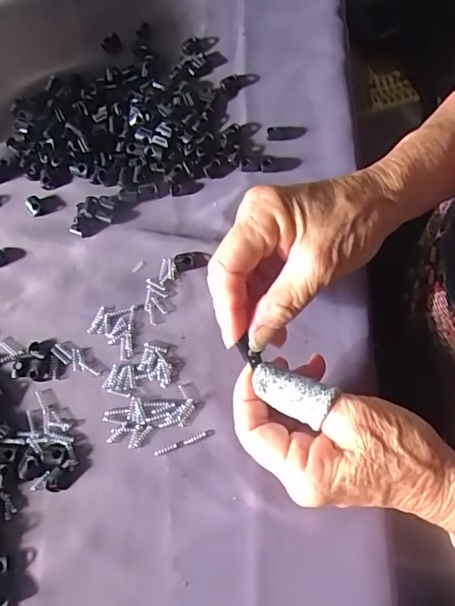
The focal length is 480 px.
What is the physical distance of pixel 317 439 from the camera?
249 mm

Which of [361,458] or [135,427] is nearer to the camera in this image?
[361,458]

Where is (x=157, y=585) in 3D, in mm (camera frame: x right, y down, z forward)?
(-43, 171, 294)

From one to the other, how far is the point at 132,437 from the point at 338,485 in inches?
5.65

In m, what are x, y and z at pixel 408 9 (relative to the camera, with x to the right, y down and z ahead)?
(0.257, -0.417, 0.680)

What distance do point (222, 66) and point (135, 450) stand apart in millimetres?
304

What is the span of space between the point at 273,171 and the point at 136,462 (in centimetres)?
22.8

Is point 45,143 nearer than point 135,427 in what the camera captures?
No

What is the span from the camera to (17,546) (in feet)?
0.99

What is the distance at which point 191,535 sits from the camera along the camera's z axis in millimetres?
300

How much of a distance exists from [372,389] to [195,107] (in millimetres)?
250

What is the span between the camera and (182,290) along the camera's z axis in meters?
0.34

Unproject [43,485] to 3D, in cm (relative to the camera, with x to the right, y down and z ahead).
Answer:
(-11.9, 11.8, 31.3)

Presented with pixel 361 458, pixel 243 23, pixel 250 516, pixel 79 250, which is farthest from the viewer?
pixel 243 23

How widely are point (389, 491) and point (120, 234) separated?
24.4cm

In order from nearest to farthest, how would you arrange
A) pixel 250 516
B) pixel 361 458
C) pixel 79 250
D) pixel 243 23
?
pixel 361 458 → pixel 250 516 → pixel 79 250 → pixel 243 23

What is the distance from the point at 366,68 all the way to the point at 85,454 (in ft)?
2.10

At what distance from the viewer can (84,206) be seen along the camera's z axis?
0.36 metres

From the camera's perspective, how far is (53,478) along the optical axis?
0.31 metres

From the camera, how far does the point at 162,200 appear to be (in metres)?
0.36

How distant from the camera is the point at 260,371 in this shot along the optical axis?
263 millimetres

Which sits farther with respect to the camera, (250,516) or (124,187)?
(124,187)

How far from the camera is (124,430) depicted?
319mm
